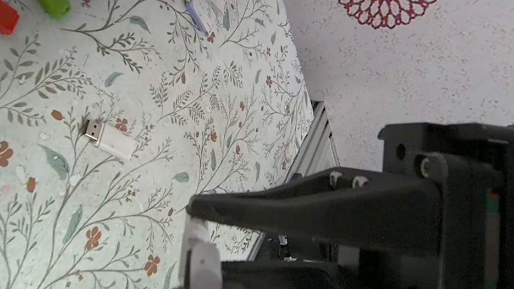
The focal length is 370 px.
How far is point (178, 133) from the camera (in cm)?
37.3
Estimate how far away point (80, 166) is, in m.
0.274
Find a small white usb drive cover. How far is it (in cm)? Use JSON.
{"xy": [110, 139], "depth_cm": 29.1}
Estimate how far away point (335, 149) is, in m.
0.835
